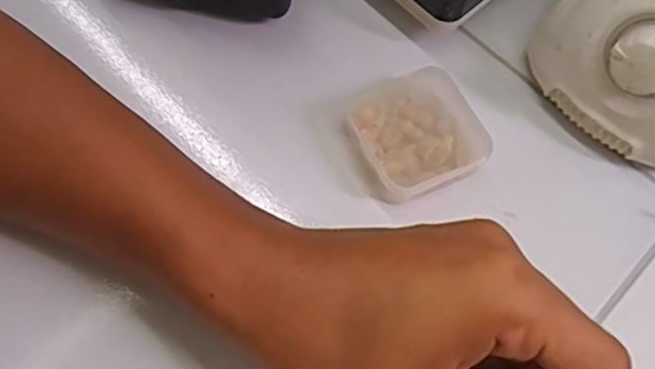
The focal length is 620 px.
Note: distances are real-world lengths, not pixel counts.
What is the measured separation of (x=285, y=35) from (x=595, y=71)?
0.155m

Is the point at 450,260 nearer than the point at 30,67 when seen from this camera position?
Yes

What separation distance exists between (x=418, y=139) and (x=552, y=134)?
0.074 m

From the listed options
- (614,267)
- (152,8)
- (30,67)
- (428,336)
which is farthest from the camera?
(152,8)

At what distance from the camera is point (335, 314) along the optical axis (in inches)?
8.08

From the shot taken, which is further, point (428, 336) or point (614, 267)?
point (614, 267)

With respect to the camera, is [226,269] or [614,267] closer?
[226,269]

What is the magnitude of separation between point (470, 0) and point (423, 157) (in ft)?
0.264

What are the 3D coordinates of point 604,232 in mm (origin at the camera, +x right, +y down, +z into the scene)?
(131, 22, 299)

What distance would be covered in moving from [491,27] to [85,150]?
0.220m

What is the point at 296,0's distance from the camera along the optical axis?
33.2 centimetres

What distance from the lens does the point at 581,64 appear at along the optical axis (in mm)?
290

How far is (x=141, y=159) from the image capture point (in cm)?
23.2

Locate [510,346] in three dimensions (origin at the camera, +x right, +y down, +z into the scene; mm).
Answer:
(58, 51, 202)

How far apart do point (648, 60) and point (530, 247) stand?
0.096 metres

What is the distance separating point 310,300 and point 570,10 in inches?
7.49

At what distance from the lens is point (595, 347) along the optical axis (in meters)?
0.205

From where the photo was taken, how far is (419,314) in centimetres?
19.7

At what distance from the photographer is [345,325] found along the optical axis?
0.203 metres

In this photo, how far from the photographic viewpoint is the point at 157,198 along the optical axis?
22.3cm

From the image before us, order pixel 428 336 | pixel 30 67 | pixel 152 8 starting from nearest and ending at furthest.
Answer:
pixel 428 336, pixel 30 67, pixel 152 8

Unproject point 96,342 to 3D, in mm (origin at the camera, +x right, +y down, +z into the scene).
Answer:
(-96, 65, 262)

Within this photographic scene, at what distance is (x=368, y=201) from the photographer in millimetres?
297
